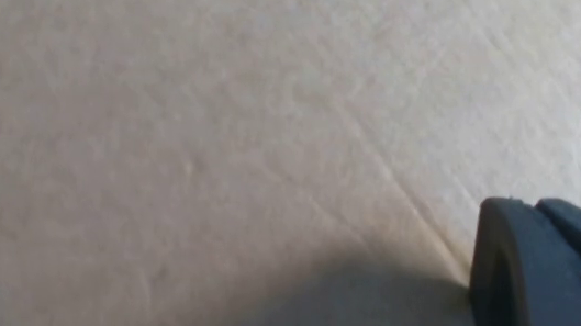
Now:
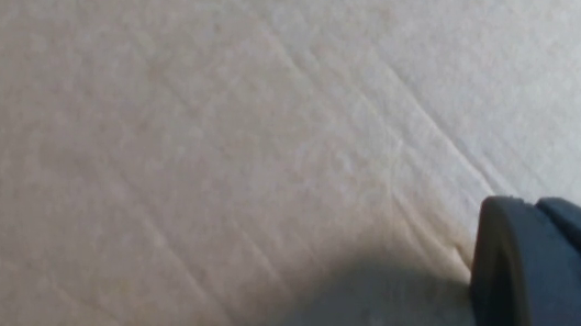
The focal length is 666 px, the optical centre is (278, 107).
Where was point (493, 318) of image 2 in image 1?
on the gripper
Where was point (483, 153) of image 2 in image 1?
out of view
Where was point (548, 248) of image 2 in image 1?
on the gripper
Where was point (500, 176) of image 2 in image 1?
out of view
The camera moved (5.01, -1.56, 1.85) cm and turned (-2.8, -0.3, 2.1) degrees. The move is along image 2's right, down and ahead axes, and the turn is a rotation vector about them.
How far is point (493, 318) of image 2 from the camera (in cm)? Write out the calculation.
Match in image 1: it moves with the camera, so can't triangulate
Depth by eye ≈ 10.4 cm
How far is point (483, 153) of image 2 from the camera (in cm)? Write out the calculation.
Match in image 1: out of view, so can't triangulate
Depth by eye ≈ 13.0 cm
